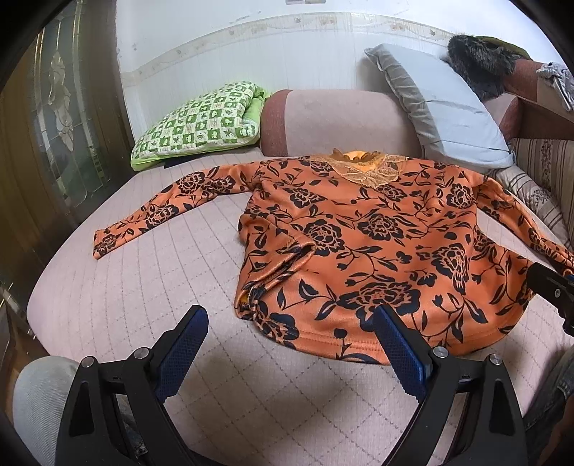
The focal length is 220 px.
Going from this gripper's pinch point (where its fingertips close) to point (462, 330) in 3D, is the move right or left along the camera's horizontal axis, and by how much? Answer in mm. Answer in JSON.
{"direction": "right", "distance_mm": 175}

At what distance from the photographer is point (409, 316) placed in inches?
6.39

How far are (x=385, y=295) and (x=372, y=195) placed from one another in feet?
0.737

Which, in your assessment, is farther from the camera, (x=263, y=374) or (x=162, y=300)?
(x=162, y=300)

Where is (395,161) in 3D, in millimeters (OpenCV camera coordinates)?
(239, -174, 423)

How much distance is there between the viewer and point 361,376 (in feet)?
0.503

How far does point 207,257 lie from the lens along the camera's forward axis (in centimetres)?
28.8

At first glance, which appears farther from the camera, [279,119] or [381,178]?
[279,119]

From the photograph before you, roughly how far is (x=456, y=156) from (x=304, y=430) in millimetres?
660

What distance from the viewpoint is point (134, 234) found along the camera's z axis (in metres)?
0.346

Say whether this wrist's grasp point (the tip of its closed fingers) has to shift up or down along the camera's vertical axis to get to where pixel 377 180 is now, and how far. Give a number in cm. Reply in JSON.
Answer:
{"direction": "up", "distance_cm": 15.5}

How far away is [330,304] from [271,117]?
594 mm

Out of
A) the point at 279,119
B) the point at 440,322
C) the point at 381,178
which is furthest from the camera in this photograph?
the point at 279,119

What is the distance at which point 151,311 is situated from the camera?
22.0 cm

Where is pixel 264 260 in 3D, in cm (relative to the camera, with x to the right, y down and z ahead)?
(-2.2, 1.9, 22.3)

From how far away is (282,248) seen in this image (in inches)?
8.70

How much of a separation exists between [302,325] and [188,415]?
0.134 m

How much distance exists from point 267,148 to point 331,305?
571 millimetres

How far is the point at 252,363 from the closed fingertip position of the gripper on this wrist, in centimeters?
9.0

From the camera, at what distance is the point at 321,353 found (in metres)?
0.170

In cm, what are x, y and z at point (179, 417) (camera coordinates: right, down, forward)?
(-9.2, 15.2, 12.7)

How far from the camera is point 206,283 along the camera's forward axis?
25.2 centimetres

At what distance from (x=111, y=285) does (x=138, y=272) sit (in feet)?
0.177

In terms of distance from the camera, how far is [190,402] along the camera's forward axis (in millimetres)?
141

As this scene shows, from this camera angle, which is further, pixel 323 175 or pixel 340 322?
pixel 323 175

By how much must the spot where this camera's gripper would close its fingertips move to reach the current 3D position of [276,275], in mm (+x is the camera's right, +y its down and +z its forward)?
(-10, -2, 75)

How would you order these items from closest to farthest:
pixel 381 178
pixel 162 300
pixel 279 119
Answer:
pixel 162 300, pixel 381 178, pixel 279 119
